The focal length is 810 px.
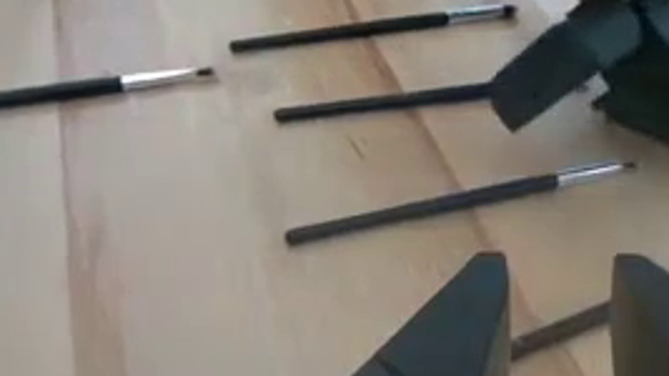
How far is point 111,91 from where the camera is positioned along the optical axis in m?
0.359

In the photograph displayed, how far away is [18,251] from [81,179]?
0.038 m

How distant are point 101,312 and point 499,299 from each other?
0.684 feet

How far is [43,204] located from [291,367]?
0.116 metres

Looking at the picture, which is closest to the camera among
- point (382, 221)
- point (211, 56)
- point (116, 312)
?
point (116, 312)

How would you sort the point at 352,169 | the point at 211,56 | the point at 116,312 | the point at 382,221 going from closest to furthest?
1. the point at 116,312
2. the point at 382,221
3. the point at 352,169
4. the point at 211,56

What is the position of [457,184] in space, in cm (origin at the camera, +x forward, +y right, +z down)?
(31.2, 4.8, -0.1)

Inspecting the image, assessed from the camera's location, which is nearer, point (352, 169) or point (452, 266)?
point (452, 266)

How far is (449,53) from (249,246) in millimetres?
146

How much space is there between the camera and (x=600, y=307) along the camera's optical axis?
262 mm

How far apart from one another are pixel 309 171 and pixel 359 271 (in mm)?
55

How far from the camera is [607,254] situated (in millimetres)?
282

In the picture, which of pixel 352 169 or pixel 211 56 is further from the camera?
pixel 211 56

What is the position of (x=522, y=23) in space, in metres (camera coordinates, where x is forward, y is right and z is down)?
(0.398, 0.095, -0.083)

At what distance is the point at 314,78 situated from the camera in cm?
36.5

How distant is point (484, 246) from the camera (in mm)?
287

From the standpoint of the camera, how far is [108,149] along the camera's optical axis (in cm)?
33.3

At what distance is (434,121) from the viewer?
340mm

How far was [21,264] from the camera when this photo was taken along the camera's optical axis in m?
0.290

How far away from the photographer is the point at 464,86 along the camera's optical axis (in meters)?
0.351

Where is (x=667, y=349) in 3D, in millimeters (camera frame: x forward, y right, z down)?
(80, 34, 17)

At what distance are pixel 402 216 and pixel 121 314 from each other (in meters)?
0.097
